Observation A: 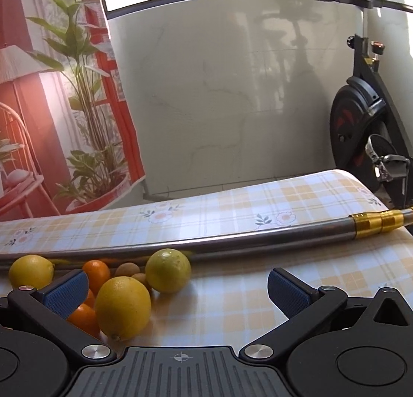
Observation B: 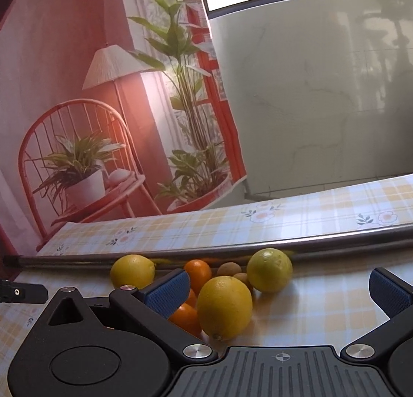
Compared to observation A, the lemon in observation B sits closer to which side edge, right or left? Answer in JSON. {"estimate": "right"}
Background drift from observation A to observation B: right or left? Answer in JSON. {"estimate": "right"}
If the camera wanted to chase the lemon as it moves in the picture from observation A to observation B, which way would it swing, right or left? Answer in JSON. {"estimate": "right"}
